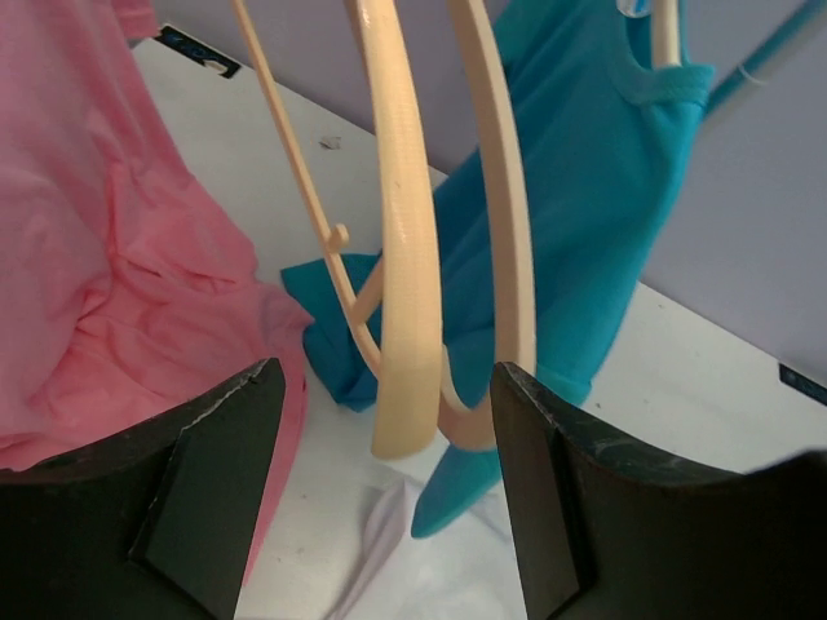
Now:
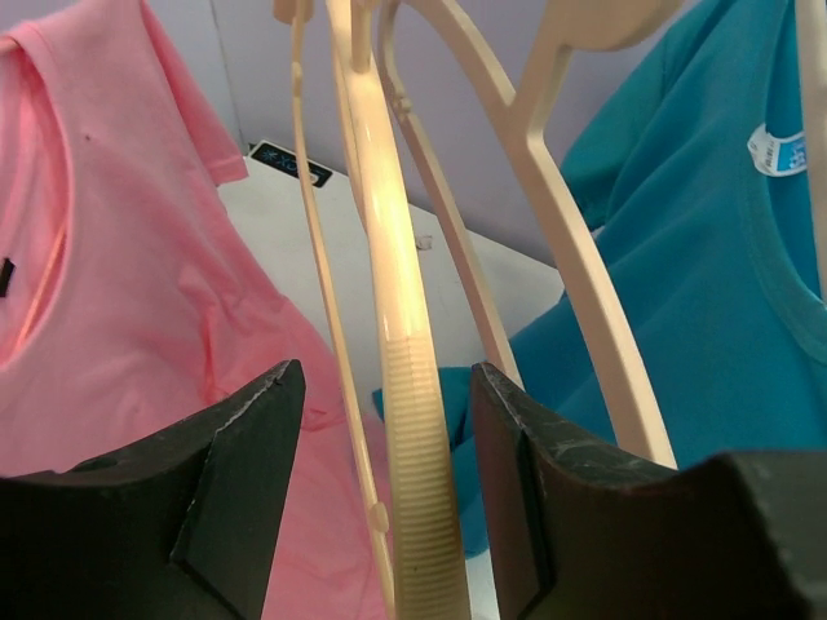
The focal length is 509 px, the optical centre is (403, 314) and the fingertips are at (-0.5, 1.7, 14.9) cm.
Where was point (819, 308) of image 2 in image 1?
[648, 72]
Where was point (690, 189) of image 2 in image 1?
[572, 48]
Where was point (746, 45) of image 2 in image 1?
out of view
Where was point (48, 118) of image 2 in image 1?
out of view
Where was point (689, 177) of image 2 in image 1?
[572, 39]
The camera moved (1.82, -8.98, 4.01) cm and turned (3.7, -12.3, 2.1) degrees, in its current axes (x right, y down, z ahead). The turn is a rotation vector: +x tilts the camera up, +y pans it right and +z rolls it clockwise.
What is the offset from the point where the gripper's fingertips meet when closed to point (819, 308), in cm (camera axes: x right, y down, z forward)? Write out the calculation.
Match in image 1: (648, 72)
Lens distortion: small
Without the rotation = (648, 72) rotated by (-3.7, 12.3, -2.1) degrees = (780, 70)
Disparity in y = 70 − 308 = -238 px
Pixels from centre = 70 − 314 = -244 px
Depth = (focal length × move down − pixels from centre × move ahead) / disparity = (509 × (-8.98) − (-244) × 4.01) / (-238) = (-4570.82 − (-978.44)) / (-238) = -3592.38 / (-238) = 15.1 cm
Right of the camera ≈ 12.5 cm
Down from the camera ≈ -0.2 cm
From the fingertips = (right, down, depth) − fingertips = (12.5, -0.2, 15.1) − (-0.5, 1.7, 14.9) = (13.0, -1.9, 0.2) cm
Would closing now pinch that exact spot? no
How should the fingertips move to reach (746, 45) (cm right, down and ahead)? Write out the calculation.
Match in image 1: out of view, so can't triangulate
Depth ≈ 25.0 cm
Right of the camera ≈ 17.1 cm
Down from the camera ≈ -13.4 cm
From the fingertips = (right, down, depth) − fingertips = (17.1, -13.4, 25.0) − (-0.5, 1.7, 14.9) = (17.6, -15.1, 10.1) cm
Would closing now pinch that exact spot? no
